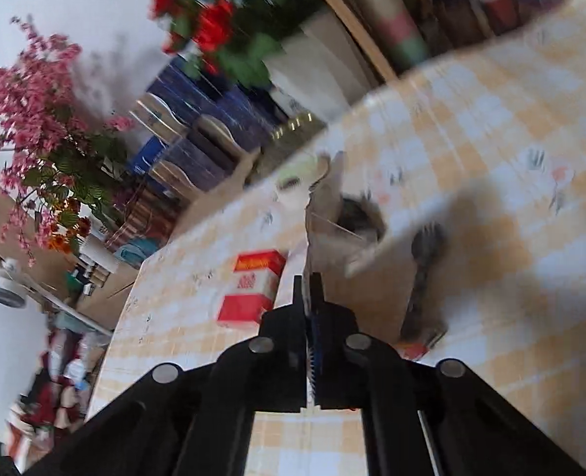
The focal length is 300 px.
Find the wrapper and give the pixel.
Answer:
(367, 253)

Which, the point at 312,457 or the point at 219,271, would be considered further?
the point at 219,271

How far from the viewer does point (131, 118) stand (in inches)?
29.92

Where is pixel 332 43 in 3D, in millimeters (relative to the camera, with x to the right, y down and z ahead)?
(59, -294, 388)

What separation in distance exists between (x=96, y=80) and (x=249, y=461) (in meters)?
1.143

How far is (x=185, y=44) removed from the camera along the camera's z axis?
393 mm

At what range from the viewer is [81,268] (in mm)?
1471

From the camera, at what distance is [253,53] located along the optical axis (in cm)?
33.9

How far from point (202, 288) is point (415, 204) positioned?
1.077 feet

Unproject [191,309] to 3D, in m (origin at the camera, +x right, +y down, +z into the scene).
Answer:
(-0.154, 0.109, 0.433)

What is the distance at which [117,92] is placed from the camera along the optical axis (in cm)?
83.0

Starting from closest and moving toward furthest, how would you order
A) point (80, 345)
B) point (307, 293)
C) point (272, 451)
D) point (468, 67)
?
point (307, 293) → point (272, 451) → point (468, 67) → point (80, 345)

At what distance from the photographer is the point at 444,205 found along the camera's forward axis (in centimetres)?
24.0

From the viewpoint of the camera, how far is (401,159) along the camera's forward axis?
0.316 metres

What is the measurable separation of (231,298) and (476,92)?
0.371 meters

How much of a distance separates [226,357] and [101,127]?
1.192m

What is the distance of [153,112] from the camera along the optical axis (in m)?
0.687
